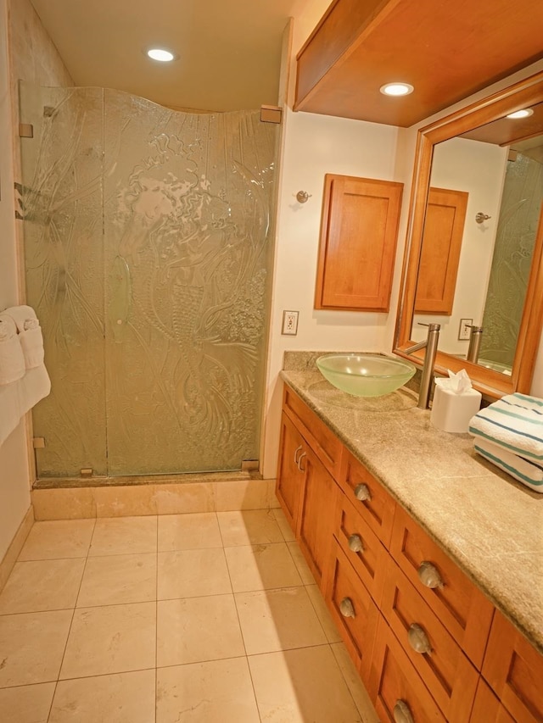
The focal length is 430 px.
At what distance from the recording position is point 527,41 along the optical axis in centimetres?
126

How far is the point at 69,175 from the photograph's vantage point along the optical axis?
6.57 ft

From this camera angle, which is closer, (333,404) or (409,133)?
(333,404)

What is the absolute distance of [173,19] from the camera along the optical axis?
6.46ft

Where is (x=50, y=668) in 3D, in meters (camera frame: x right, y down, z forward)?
(-0.74, 1.03, 1.46)

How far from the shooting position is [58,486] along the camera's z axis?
2230 mm

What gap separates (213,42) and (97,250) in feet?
3.90

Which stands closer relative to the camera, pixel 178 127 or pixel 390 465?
pixel 390 465

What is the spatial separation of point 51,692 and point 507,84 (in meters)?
2.51

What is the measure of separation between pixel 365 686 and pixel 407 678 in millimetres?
323

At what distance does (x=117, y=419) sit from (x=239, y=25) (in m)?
1.99

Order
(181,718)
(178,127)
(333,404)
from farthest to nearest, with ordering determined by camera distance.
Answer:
(178,127) > (333,404) > (181,718)

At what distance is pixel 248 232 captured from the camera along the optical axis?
2213 millimetres

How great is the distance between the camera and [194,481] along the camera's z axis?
2373 mm

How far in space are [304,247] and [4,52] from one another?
1.48 m

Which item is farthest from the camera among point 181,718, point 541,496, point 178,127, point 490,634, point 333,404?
point 178,127

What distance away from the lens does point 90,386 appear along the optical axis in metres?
2.21

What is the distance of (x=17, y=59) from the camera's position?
1861 mm

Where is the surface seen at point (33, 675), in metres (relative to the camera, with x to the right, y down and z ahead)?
(-0.79, 1.04, 1.43)

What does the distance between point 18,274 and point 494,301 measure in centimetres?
200

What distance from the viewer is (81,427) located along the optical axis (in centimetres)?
225

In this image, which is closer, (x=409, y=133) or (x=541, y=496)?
(x=541, y=496)

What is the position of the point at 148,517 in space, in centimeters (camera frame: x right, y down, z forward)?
(-66, 84, 234)
